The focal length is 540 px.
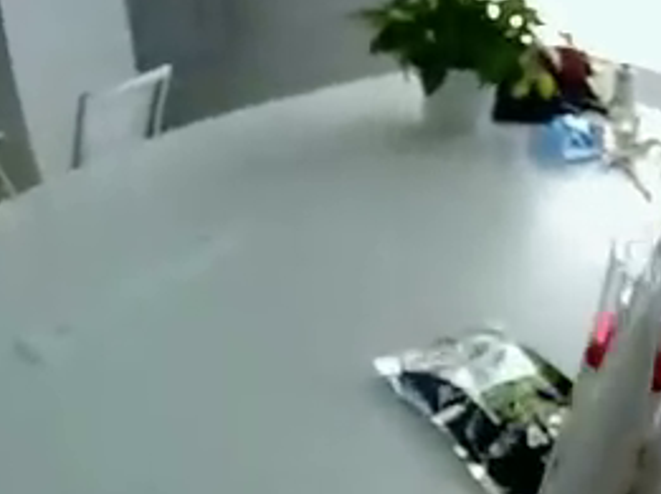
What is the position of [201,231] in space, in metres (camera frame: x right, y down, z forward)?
(-0.151, -0.022, 0.628)

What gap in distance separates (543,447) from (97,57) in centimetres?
272.7

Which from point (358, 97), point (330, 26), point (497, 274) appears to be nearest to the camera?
point (497, 274)

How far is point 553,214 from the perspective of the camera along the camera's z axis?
0.65 metres

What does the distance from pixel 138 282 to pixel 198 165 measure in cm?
40.6

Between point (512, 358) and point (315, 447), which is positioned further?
point (512, 358)

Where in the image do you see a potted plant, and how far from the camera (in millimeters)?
[464,34], 924 millimeters

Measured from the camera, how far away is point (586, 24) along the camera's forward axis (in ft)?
6.41

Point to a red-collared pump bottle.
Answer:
(619, 320)

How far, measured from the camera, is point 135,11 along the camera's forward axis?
115.75 inches

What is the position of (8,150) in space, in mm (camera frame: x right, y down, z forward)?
(-1596, -600, 2381)

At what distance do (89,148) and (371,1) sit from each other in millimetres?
1761

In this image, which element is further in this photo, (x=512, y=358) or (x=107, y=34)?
(x=107, y=34)

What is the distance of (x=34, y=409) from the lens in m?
0.36

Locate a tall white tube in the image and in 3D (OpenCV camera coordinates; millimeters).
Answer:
(576,469), at (87, 71, 160)

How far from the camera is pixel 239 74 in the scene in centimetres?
287.2

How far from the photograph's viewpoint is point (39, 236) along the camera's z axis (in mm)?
690

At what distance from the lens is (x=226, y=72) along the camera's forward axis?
2.90 m

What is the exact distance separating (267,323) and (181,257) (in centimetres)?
17.6

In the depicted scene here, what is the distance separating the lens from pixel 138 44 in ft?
9.98
